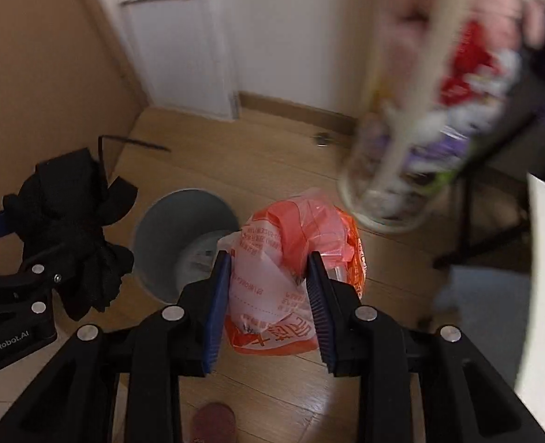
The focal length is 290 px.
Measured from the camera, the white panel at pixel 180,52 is 75.4 cm away.
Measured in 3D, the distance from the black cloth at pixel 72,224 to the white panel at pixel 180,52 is 83.4 cm.
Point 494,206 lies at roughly 72.6 cm from the camera.
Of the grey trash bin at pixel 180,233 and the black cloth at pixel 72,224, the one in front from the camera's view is the black cloth.
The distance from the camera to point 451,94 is 31.8 cm.
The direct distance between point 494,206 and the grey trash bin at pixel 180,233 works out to 95.0 cm.
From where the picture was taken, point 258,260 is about 11.1 cm away.
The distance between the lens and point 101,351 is 6.2 cm.
